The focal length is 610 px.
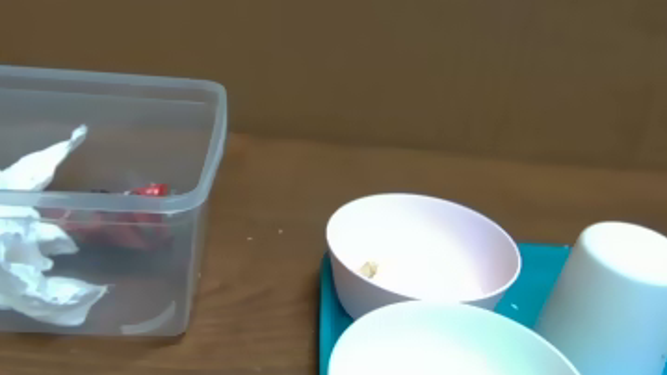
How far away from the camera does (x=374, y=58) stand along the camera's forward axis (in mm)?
587

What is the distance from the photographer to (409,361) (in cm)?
30.7

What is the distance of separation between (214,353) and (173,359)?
23mm

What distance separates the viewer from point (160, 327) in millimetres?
340

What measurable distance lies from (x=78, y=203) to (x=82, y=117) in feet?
0.58

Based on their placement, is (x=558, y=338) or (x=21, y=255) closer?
(x=21, y=255)

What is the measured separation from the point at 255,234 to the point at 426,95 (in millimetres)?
251

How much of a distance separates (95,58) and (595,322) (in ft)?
1.61

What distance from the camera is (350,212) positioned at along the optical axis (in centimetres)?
40.3

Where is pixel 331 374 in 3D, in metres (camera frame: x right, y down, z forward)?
(-0.001, 0.083, 0.265)

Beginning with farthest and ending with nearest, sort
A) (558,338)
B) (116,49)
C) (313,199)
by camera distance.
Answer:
(116,49) > (313,199) > (558,338)

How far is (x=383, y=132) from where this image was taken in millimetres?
625

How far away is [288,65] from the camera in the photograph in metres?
0.59

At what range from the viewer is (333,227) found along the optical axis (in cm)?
38.4

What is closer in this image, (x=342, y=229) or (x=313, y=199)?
(x=342, y=229)

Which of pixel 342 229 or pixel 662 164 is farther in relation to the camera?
pixel 662 164

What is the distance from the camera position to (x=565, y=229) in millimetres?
511

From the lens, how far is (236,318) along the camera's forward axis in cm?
36.5

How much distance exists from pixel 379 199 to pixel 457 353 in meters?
0.13

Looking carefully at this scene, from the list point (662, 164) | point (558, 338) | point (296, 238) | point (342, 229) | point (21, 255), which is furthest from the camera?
point (662, 164)

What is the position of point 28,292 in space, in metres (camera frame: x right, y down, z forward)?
(-0.168, 0.058, 0.323)

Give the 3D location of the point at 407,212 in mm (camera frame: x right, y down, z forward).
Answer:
(51, 18, 420)

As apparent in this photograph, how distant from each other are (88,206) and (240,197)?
8.59 inches
